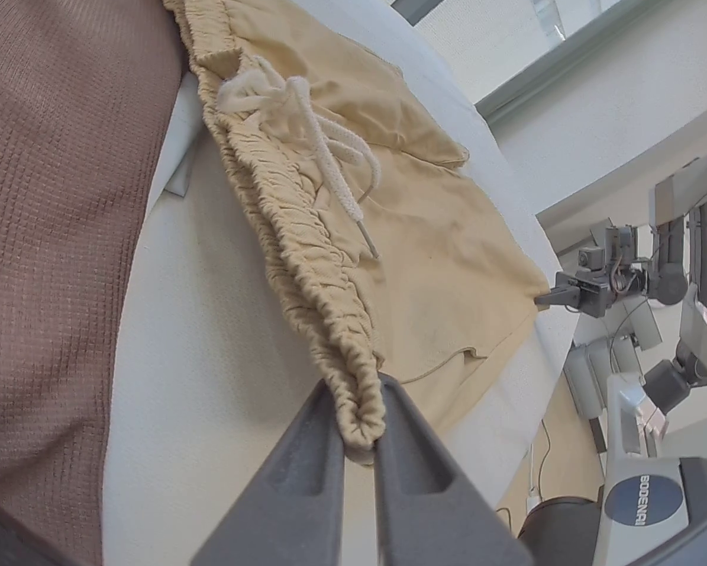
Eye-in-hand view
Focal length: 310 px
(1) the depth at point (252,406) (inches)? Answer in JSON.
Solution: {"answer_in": 5}
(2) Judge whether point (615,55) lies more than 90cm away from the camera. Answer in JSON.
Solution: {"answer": true}
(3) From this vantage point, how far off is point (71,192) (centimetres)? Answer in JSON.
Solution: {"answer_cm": 8}
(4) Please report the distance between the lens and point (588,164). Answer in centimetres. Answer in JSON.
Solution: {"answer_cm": 153}
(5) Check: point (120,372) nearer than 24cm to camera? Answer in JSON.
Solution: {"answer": true}
